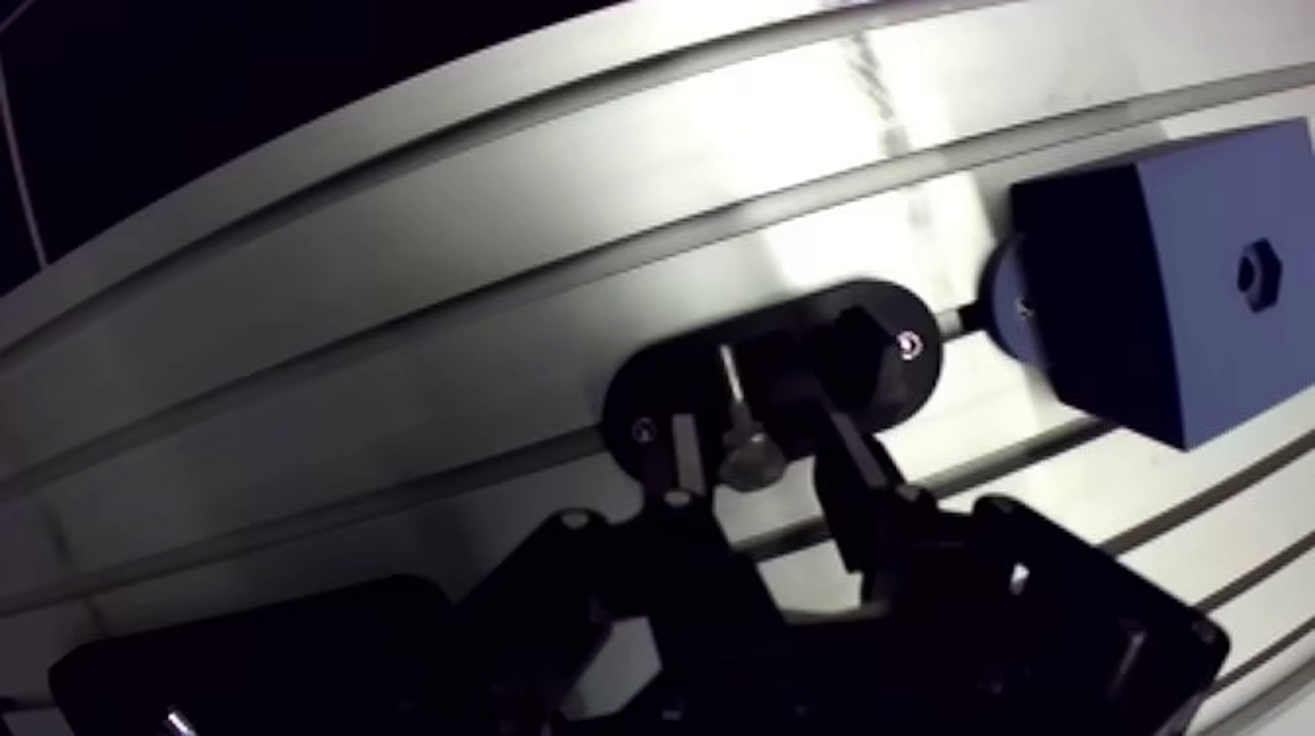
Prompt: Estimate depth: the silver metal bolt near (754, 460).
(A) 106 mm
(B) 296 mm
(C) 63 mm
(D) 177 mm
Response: D

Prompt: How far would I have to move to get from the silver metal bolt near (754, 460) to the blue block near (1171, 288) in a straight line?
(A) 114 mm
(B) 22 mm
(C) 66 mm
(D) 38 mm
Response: A

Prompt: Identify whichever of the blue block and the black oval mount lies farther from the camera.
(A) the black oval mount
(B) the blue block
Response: A

